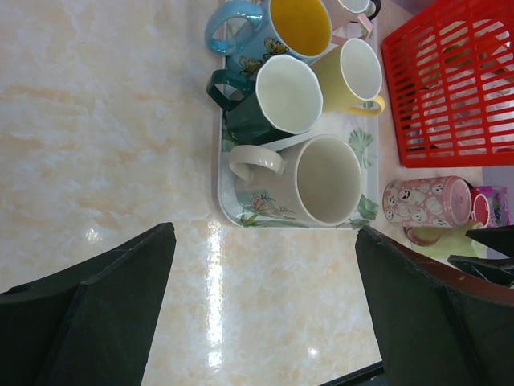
Where in 3D space is the green handle, relative to the camera? Use the camera axes x right, y up, z backward and give the answer in cm. -> -3.8, 11.4, -30.6
